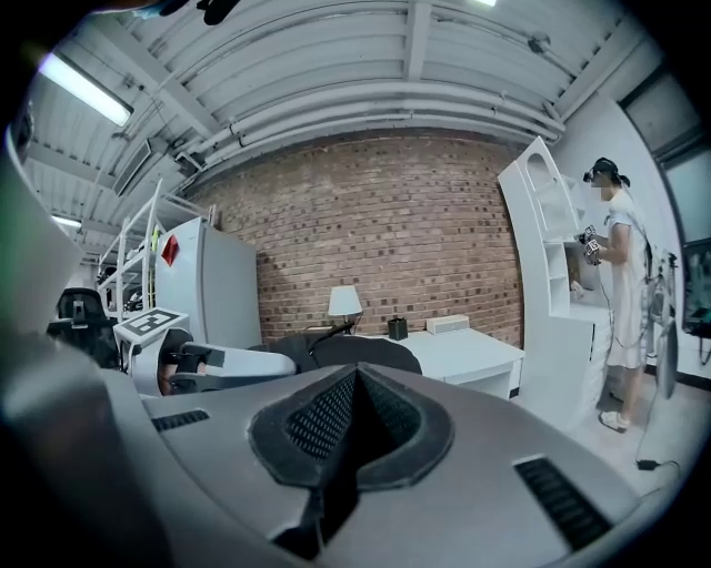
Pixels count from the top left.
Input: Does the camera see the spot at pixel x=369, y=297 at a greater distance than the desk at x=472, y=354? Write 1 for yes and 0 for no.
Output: 1
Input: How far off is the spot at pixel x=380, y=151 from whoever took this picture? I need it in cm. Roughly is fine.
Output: 125
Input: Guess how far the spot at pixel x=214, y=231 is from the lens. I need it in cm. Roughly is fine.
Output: 81
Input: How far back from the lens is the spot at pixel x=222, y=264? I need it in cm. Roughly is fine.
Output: 87
